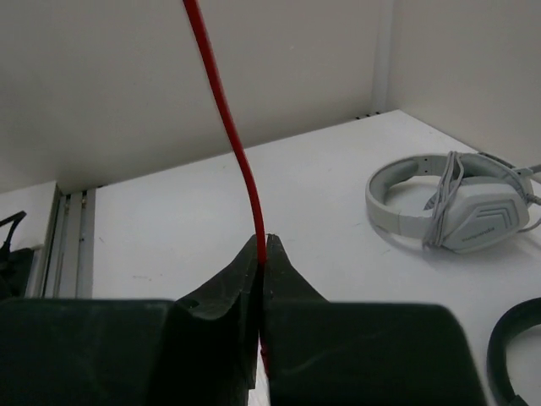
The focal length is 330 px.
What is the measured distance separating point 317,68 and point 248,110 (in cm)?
18.1

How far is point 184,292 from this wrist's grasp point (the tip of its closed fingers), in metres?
0.31

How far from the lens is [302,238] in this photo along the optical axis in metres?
0.48

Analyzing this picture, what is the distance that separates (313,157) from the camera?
2.150ft

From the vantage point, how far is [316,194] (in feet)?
1.84

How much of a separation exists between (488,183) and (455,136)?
1.061 ft

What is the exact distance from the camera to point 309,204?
21.33 inches

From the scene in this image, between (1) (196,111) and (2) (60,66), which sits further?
(1) (196,111)

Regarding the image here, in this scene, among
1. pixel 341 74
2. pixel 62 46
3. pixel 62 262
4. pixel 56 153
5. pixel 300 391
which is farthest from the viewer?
pixel 341 74

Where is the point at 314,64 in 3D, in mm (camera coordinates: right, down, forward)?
(81, -299, 727)

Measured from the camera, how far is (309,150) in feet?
2.24

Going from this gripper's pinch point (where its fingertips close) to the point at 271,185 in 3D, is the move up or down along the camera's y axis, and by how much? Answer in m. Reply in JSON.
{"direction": "up", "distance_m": 0.046}

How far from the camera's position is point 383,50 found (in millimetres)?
774

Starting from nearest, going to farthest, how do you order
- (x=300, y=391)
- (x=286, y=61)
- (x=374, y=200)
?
(x=300, y=391) → (x=374, y=200) → (x=286, y=61)

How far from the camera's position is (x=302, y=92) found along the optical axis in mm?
751

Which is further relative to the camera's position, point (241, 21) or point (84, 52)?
point (241, 21)

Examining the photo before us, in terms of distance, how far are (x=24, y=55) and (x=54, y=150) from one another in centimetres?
16.5

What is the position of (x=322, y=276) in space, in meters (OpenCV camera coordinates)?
(0.057, 0.096, 0.424)

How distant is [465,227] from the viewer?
394mm

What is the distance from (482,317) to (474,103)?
1.375 ft

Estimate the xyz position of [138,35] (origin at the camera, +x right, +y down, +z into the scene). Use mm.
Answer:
(-243, -286, 570)

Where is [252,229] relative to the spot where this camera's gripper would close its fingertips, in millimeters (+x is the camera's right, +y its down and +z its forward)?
(-33, 25, 355)

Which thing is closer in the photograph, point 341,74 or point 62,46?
point 62,46

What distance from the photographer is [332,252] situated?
45.5cm

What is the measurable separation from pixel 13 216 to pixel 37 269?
12.4 cm

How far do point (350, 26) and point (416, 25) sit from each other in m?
0.14

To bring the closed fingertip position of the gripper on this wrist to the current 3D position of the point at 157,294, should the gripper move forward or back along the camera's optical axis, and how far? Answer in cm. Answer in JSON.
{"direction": "forward", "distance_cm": 27.0}
